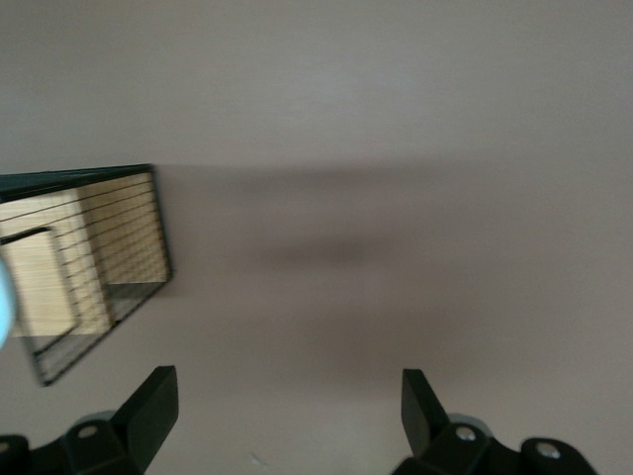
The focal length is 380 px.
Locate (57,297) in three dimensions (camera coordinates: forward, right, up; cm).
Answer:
(37.7, -26.0, -5.8)

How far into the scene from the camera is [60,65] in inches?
18.52

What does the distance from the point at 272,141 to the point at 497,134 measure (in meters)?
0.28

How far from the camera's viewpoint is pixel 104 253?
1.296ft

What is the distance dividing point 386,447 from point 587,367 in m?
0.32

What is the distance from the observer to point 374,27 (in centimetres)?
43.9

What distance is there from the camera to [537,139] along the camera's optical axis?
18.21 inches

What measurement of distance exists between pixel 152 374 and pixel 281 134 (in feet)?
1.26

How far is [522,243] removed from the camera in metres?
0.50

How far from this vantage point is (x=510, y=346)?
543 mm

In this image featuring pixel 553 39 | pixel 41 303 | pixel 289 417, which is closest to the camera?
pixel 41 303

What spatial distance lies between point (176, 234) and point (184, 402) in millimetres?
278

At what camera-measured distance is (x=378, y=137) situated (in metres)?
0.47

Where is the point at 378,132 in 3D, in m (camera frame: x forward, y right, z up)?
(0.471, 0.073, 0.131)

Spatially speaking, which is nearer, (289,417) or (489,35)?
(489,35)

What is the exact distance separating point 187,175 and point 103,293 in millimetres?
186

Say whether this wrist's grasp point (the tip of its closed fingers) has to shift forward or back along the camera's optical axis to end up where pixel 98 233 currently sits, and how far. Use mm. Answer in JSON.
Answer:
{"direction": "forward", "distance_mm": 224}

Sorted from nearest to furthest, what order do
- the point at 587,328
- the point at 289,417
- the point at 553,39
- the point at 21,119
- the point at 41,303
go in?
1. the point at 41,303
2. the point at 553,39
3. the point at 21,119
4. the point at 587,328
5. the point at 289,417

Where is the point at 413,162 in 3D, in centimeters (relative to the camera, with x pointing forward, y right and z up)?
(47.8, 11.9, 9.5)

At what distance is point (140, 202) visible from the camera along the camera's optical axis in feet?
1.56

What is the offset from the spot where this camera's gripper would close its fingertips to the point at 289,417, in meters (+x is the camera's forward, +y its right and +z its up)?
(0.435, -0.036, -0.220)

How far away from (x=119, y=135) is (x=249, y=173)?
0.575ft

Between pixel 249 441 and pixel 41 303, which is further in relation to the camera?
pixel 249 441

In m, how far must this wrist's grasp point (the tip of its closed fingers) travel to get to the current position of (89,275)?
0.30

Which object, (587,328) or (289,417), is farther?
(289,417)

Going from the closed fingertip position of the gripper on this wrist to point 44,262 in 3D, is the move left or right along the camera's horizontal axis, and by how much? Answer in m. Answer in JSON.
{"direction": "left", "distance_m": 0.256}

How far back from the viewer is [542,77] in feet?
1.46
